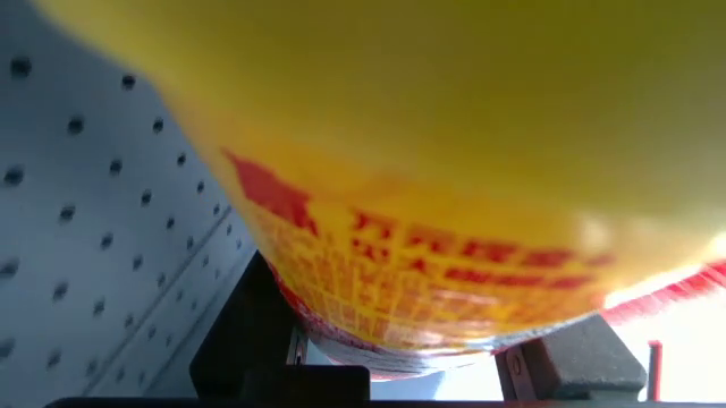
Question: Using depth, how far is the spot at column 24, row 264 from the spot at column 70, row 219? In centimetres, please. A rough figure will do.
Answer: Around 2 centimetres, point to point.

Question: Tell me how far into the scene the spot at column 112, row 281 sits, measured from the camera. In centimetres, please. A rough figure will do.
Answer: Roughly 17 centimetres.

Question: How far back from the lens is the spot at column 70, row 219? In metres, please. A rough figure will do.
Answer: It's 0.14 metres away.

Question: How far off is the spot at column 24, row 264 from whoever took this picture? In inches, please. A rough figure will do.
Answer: Around 5 inches.

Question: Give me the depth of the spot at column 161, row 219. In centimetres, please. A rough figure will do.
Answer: Somewhere near 18 centimetres.

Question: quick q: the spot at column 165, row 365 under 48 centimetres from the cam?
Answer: yep

